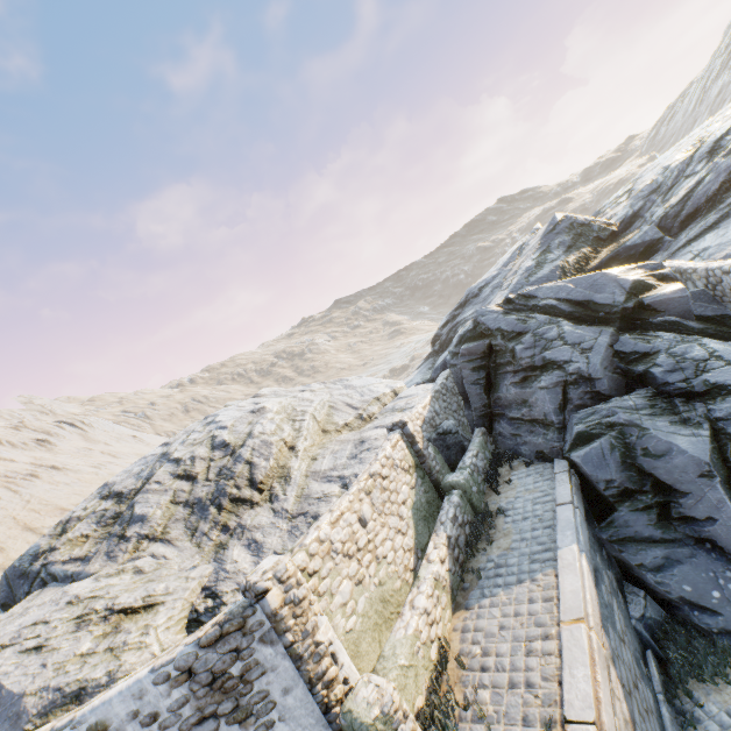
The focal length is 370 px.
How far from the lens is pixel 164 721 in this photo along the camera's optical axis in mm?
5312

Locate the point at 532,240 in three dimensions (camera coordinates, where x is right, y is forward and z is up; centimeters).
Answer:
(869, 1942, 649)

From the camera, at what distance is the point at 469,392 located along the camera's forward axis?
13.7 meters

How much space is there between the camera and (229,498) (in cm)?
1250

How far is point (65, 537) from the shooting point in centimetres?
1332

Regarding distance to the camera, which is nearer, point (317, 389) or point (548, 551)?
point (548, 551)

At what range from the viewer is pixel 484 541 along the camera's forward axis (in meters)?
9.03

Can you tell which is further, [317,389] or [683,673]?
[317,389]

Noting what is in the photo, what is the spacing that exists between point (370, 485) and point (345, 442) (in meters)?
6.28

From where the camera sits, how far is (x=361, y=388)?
68.9 ft

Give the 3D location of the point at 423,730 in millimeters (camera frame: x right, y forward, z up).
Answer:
(855, 5573, -5433)

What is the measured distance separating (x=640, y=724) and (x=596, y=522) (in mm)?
4476

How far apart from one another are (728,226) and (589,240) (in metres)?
5.07

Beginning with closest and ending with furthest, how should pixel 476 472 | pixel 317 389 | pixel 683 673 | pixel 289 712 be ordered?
pixel 289 712 < pixel 683 673 < pixel 476 472 < pixel 317 389

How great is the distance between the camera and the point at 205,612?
28.7 feet

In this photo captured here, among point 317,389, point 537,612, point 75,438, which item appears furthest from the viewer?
point 75,438

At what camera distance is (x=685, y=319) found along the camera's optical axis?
9965mm

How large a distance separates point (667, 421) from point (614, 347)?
242cm

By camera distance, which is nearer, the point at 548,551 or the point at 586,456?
the point at 548,551

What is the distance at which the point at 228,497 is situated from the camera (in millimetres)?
12524

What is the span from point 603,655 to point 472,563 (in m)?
3.17

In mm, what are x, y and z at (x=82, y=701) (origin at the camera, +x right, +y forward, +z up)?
(-5294, 6950, -6277)

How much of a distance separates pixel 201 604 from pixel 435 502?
6390 mm
